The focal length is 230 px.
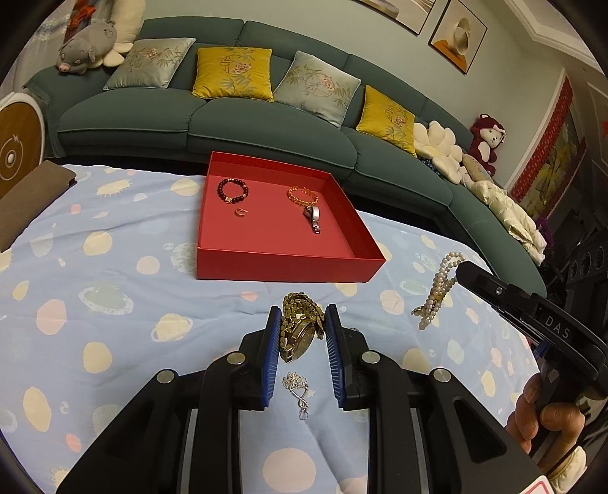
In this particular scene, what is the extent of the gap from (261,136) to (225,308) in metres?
0.752

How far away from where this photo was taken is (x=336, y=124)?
3.729ft

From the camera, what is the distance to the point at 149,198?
29.4 cm

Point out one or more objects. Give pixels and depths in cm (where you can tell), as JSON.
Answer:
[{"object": "silver watch", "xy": [314, 219], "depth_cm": 38.6}, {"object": "orange bead bracelet", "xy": [302, 195]}, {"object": "silver chain", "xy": [298, 388]}, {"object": "small ring", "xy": [240, 212]}, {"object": "planet-print cloth", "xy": [114, 274], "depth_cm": 20.0}, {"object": "dark bead bracelet", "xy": [232, 189]}]

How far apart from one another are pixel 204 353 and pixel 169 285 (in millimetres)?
86

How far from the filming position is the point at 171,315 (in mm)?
203

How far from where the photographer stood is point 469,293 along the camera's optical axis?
44.0 cm

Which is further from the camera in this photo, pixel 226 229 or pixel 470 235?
pixel 470 235

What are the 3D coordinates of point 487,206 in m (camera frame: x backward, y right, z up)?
(-1.222, 1.237, 0.332)

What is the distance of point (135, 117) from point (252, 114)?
1.595 ft

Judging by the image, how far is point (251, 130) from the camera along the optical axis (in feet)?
2.544

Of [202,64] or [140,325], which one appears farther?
[202,64]

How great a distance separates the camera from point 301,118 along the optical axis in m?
0.940

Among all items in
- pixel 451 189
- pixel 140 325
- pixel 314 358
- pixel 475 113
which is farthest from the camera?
pixel 475 113

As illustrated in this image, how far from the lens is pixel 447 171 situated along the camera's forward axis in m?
1.250

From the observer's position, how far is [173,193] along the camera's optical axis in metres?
0.322

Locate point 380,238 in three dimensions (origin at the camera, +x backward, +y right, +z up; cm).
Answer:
(-44.3, 14.6, 3.3)

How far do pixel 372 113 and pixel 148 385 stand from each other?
4.858 ft
